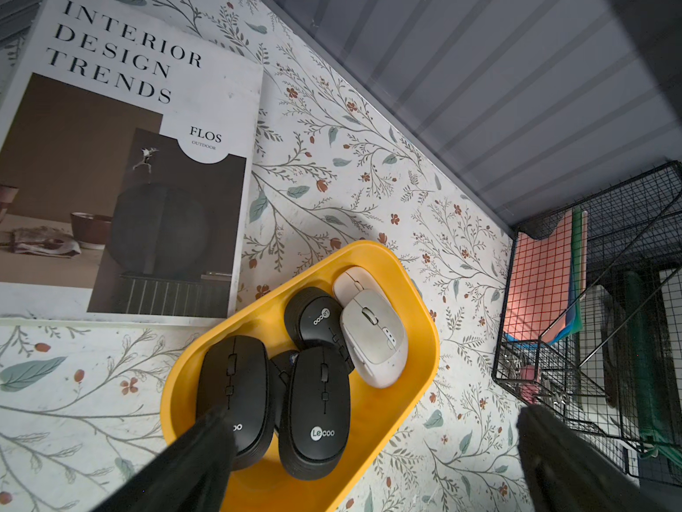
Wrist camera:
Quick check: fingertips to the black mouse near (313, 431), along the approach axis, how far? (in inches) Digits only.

3.5

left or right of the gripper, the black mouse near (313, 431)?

left

